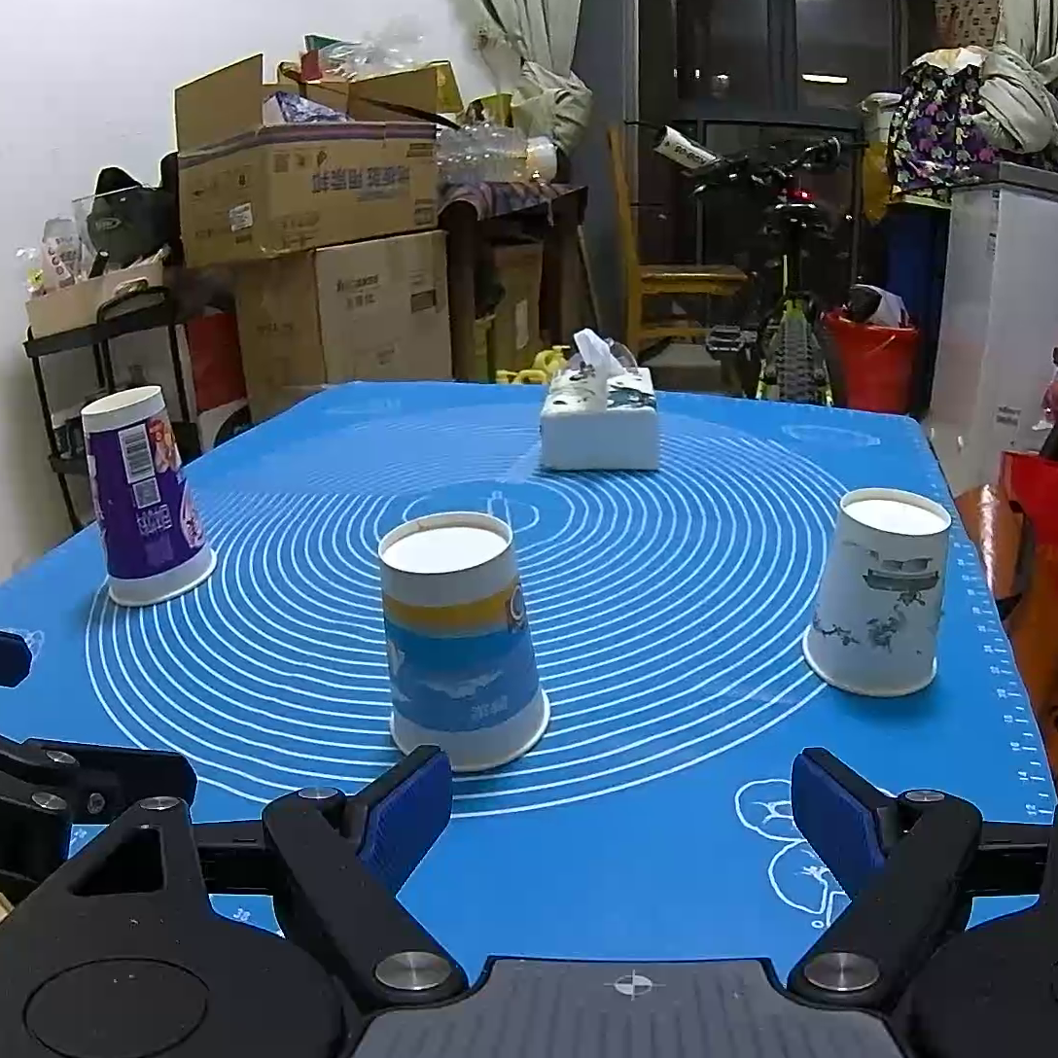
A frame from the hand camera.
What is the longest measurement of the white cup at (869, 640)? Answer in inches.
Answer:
4 inches.
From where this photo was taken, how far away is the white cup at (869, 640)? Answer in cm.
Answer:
31 centimeters.
